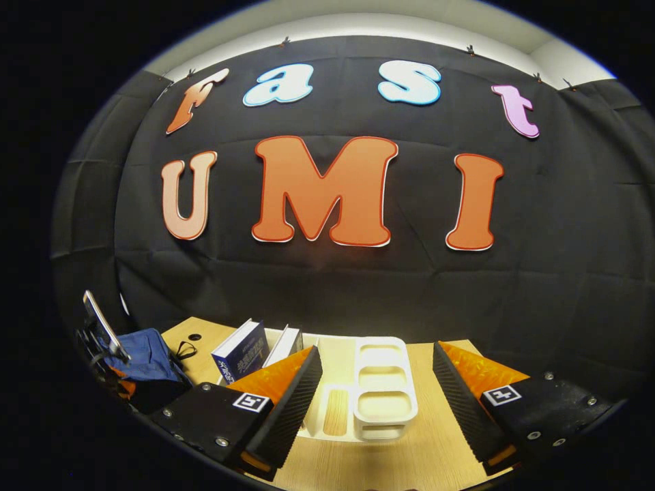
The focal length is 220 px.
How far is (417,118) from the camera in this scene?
43.5cm

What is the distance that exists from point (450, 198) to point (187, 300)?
970 mm

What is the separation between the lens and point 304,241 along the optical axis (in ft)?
1.771

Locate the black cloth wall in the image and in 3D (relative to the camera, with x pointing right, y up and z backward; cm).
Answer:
[368, 293], at (10.3, -14.2, -54.6)

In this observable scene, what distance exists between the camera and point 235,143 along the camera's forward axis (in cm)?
52.2

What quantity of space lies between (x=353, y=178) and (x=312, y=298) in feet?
1.208

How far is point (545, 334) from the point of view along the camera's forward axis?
16.65 inches

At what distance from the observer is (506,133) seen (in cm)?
38.8

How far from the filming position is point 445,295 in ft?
1.642

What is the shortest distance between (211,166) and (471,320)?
0.917 m

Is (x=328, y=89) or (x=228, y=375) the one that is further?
(x=328, y=89)

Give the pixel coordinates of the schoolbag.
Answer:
(146, 348)

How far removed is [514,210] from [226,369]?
2.451 ft

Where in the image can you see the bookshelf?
(385, 408)

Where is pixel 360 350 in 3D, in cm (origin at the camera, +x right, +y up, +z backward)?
(5.4, -22.6, -36.6)

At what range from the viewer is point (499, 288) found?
0.463 metres

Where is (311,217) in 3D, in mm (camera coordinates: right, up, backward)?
(-39, 74, -516)

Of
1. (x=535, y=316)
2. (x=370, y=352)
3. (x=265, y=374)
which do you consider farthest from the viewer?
(x=535, y=316)

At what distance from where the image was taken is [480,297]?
480mm

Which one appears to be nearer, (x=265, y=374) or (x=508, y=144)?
(x=265, y=374)
